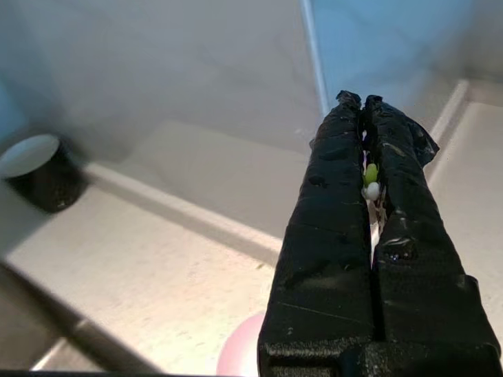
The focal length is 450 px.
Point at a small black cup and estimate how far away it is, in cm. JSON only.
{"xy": [35, 167], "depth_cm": 62.3}
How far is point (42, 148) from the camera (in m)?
0.644
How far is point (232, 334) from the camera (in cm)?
49.2
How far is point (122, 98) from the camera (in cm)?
50.5
